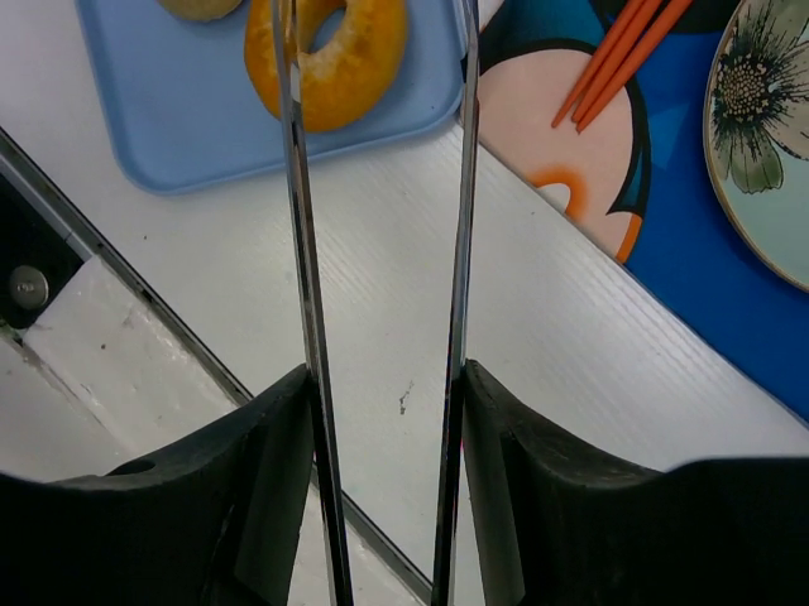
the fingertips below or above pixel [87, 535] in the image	above
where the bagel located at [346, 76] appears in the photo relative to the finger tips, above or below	above
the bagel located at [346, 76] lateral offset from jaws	left 2.4 cm
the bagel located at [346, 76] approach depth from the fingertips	16.9 cm
